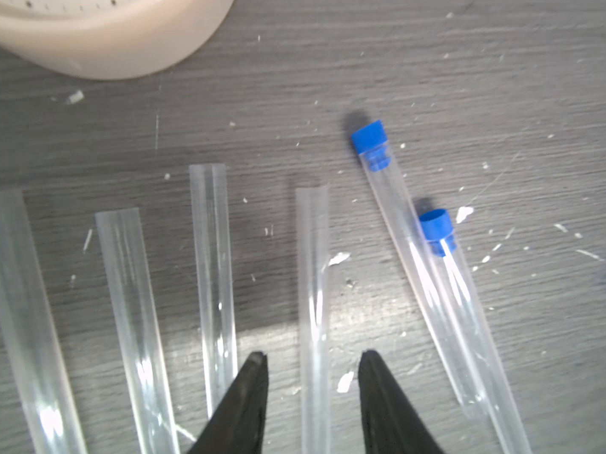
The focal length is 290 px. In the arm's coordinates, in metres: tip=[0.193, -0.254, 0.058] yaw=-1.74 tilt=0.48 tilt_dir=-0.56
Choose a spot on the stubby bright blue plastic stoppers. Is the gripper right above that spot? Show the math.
Stubby bright blue plastic stoppers: pixel (369, 136)
Going straight down, the gripper lands at: (285, 314)
Gap right in the picture ≈ 0.039 m
Gap up in the picture ≈ 0.082 m
Picture right, in the arm's axes = (cos(yaw), sin(yaw)) = (cos(-1.74), sin(-1.74)) = (-0.168, -0.986)
Picture up, in the arm's axes = (-sin(yaw), cos(yaw)) = (0.986, -0.168)
Move = gap right * picture right + gap up * picture up = 0.039 * (-0.168, -0.986) + 0.082 * (0.986, -0.168) = (0.074, -0.052) m
New position = tip + move = (0.193, -0.254) + (0.074, -0.052) = (0.267, -0.306) m
Length of the move = sqrt(0.074^2 + (-0.052)^2) = 0.090 m
Lined up (within 0.02 m)? 0.090 >= 0.02, so no
